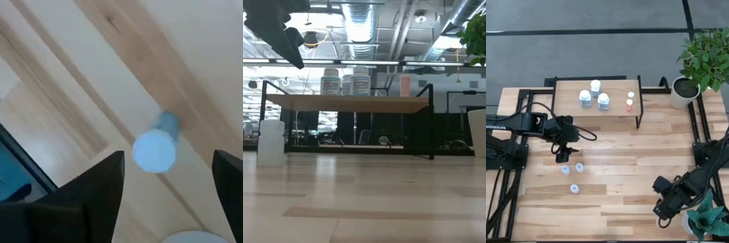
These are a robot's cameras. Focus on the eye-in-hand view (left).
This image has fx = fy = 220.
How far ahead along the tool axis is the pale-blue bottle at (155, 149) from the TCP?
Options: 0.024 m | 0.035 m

0.024 m

